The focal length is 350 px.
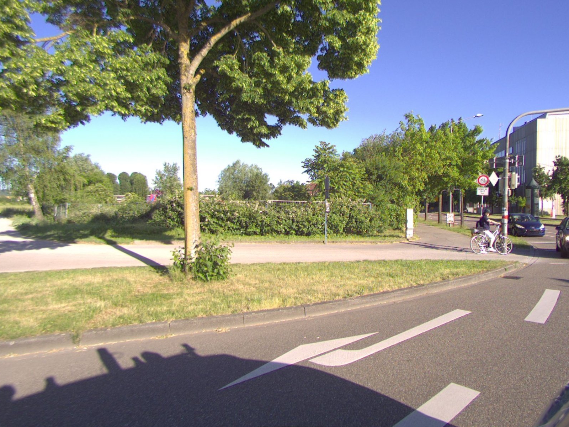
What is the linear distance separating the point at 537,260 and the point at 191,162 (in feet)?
36.7

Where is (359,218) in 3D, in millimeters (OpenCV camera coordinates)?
(4435, 296, 20666)

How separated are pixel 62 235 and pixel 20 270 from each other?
7.40 meters

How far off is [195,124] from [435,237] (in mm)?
15350

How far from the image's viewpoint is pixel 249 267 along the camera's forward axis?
8967mm

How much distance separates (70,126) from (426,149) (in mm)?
22666

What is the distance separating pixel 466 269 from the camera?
835cm

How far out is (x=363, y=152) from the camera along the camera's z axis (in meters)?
28.7

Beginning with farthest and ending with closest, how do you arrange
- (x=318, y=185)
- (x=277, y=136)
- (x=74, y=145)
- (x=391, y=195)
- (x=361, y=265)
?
(x=74, y=145) > (x=391, y=195) > (x=318, y=185) > (x=361, y=265) > (x=277, y=136)

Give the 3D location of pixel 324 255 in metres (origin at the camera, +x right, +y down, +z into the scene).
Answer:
(1.28, 1.28, 11.21)

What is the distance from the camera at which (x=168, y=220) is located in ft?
64.9

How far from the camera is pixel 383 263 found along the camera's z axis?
996cm

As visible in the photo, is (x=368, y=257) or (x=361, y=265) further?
(x=368, y=257)

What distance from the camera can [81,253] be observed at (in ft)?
33.8

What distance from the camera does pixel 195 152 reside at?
721 centimetres

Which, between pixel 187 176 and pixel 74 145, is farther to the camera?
pixel 74 145

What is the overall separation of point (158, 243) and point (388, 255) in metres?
8.12

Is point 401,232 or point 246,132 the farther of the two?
point 401,232

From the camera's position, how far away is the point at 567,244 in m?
12.3

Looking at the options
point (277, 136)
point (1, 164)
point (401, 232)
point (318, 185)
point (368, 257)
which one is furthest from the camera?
point (1, 164)

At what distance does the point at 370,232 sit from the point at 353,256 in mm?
10597

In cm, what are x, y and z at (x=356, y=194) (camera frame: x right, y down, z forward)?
(453, -114, 2189)

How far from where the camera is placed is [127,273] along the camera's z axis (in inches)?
307
